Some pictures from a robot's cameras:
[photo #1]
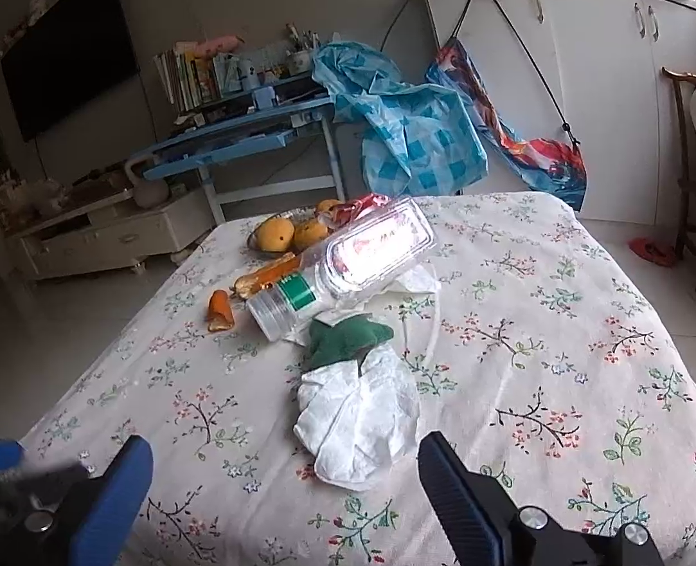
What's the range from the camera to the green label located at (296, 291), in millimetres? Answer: 304 millimeters
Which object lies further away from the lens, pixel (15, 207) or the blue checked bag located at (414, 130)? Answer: pixel (15, 207)
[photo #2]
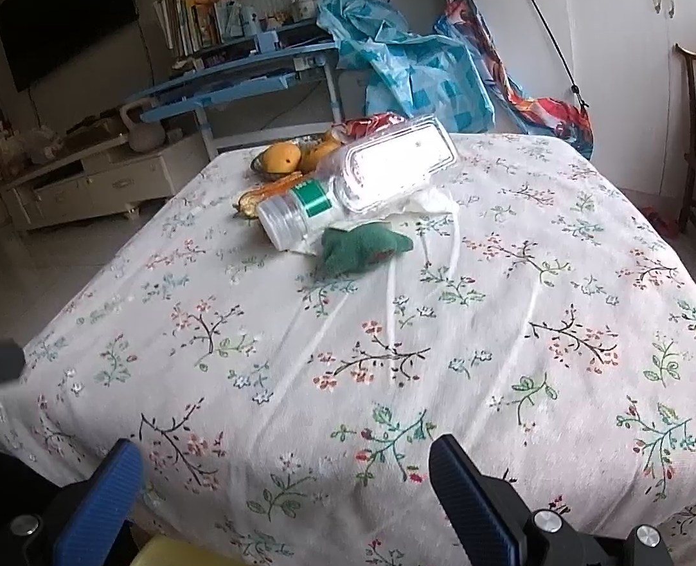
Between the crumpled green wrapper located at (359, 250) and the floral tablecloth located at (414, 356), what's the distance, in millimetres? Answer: 84 millimeters
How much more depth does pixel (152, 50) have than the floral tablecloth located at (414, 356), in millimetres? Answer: 1373 millimeters
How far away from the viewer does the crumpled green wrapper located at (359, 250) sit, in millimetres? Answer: 252 millimeters
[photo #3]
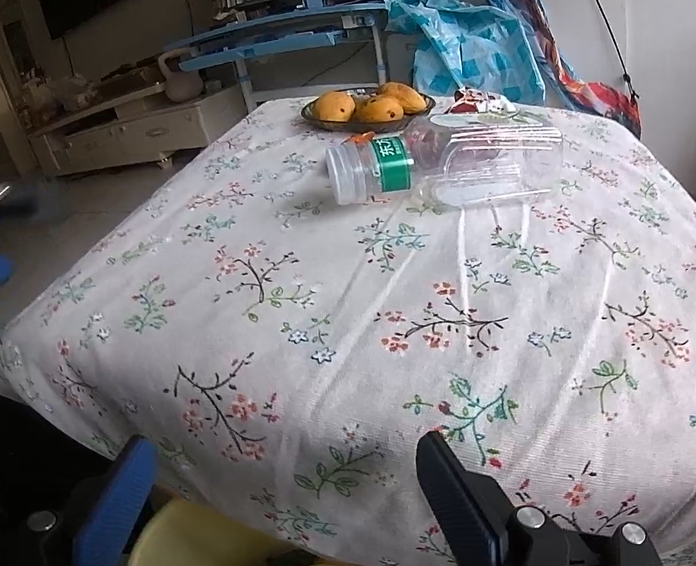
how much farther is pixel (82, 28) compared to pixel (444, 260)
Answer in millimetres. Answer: 1479 millimeters
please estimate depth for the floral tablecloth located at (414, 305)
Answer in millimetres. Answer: 190 millimeters
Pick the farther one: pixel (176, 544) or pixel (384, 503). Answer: pixel (176, 544)
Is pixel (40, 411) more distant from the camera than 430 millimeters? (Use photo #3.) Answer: no
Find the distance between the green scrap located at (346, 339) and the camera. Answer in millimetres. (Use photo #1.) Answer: 270 millimeters
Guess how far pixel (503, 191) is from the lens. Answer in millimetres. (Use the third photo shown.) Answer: 258 millimeters
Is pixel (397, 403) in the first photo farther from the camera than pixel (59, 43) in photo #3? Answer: no
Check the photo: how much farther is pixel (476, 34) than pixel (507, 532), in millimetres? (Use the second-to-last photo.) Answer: 981 millimeters
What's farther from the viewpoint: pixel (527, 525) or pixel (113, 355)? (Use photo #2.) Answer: pixel (113, 355)
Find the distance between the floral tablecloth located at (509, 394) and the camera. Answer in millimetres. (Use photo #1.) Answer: 228 millimeters
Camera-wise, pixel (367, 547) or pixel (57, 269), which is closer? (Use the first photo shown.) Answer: pixel (367, 547)
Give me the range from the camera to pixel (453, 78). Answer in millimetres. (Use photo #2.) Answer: 1112 millimeters
